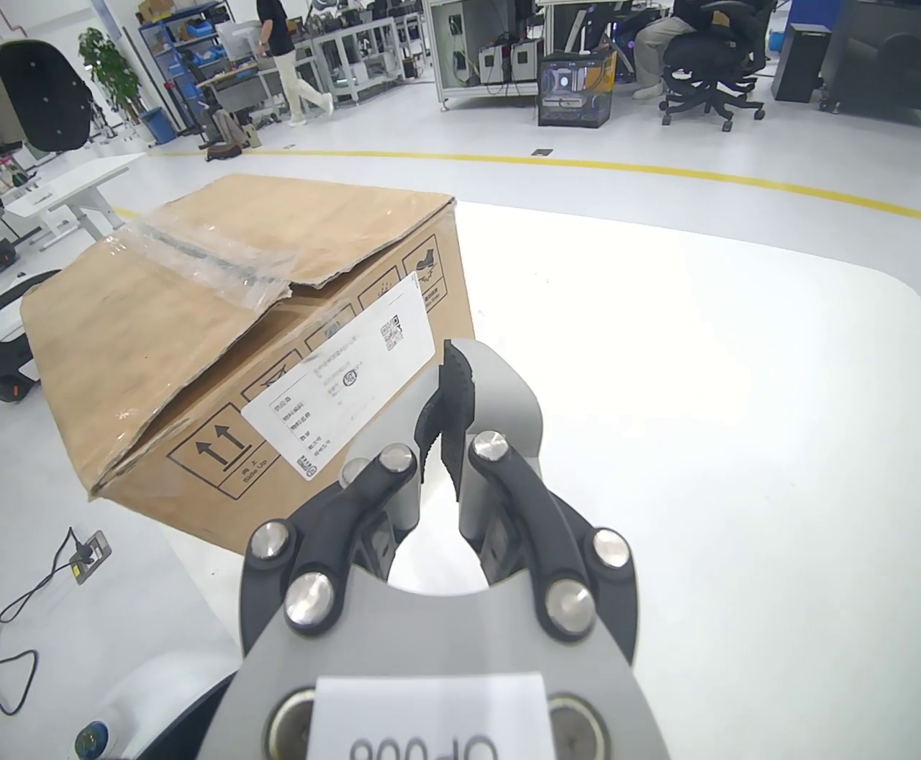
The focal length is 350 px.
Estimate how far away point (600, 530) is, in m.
0.072
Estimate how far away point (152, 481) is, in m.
0.139
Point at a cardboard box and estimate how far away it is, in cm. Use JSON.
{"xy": [174, 320], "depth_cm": 18.3}
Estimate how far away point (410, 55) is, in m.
4.487
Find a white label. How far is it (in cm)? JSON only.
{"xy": [318, 404], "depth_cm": 19.6}
